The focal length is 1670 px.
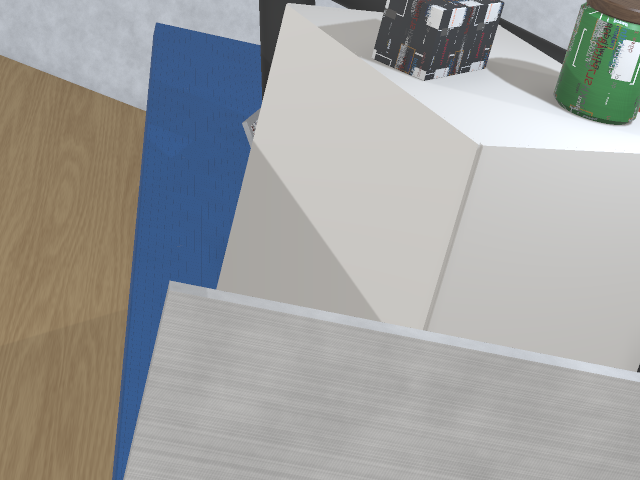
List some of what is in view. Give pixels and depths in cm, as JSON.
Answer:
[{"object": "box", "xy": [437, 36], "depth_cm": 168.8}]

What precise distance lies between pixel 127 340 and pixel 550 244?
66.2 cm

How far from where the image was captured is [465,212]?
1.58 m

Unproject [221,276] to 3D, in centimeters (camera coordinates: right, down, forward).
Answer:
(-11.7, 4.3, 197.6)

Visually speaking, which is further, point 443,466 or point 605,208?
point 605,208

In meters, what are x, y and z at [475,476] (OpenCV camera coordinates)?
(0.141, 0.215, 1.519)

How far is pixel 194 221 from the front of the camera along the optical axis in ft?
8.23

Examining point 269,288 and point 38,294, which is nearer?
point 269,288

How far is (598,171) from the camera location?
1639 millimetres

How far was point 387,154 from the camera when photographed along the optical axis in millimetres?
1681

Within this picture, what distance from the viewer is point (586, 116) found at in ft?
5.65

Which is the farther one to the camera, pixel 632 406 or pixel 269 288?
pixel 269 288

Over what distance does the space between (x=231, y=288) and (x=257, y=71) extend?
54.83 inches

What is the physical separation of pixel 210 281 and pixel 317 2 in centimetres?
316.0

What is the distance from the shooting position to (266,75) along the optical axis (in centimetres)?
228.4

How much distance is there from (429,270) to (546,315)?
15.3cm

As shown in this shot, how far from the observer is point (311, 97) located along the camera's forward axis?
1.81m

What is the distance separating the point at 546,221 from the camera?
1635 mm
